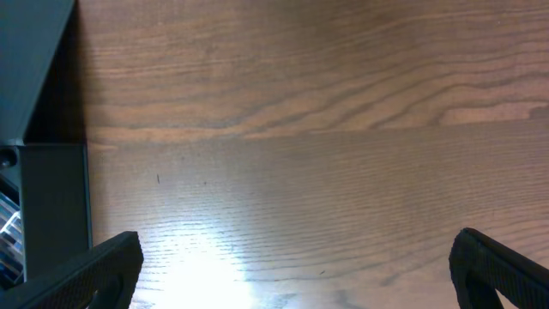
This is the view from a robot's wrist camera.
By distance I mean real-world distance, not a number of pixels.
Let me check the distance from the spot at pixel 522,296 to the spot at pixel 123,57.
~35.9 centimeters
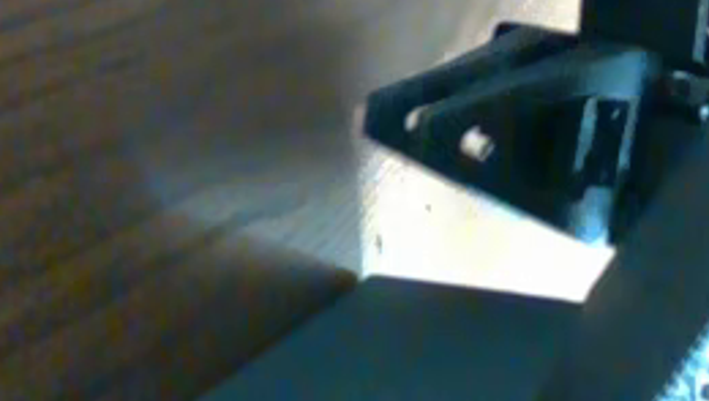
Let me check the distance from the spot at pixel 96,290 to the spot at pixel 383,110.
~11.1 centimeters
